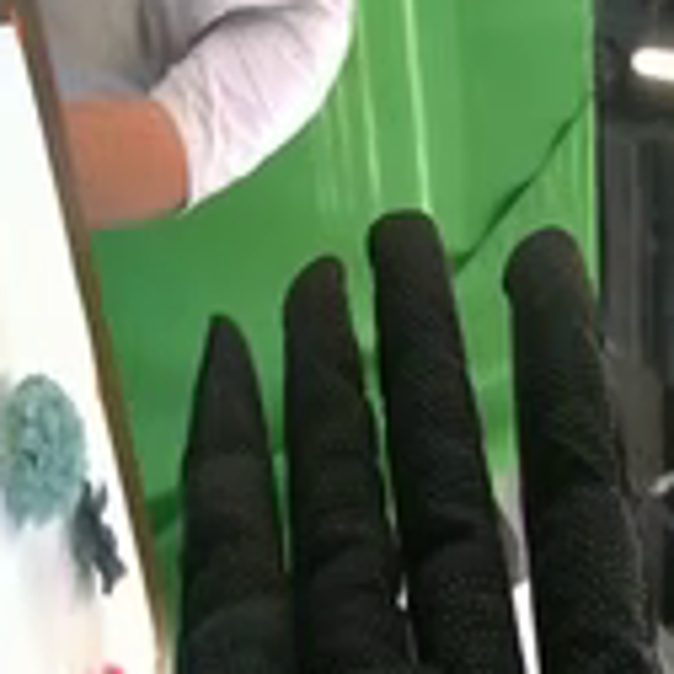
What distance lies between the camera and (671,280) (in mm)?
2642

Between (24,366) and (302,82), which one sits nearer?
(24,366)

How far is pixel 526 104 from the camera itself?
5.047 feet

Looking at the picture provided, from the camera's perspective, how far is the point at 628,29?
268.5 cm

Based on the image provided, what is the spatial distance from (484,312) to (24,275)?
1.342 meters

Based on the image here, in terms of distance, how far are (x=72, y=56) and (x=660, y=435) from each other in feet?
10.128

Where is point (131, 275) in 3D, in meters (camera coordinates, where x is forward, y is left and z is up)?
(1.410, 0.451, 0.074)

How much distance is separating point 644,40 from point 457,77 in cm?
158.1

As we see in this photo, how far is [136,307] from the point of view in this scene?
4.670ft

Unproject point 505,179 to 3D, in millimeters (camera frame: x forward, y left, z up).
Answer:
(1559, -444, 232)

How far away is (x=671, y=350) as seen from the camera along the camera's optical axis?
2.716 meters

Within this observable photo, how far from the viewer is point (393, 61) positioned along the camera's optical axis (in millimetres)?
1465

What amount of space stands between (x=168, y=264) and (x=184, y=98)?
26.93 inches

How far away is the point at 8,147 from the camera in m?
0.394

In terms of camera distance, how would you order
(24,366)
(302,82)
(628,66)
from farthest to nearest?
1. (628,66)
2. (302,82)
3. (24,366)

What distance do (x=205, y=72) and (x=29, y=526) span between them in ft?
1.706

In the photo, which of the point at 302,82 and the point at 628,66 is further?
the point at 628,66

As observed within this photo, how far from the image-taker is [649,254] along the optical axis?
9.007ft

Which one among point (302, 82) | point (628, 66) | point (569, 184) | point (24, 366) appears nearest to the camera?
point (24, 366)

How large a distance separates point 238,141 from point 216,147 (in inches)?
1.38

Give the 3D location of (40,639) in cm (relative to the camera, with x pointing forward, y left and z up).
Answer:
(32.8, 15.3, -8.9)

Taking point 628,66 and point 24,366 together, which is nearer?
point 24,366

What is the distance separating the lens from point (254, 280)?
146.1 cm
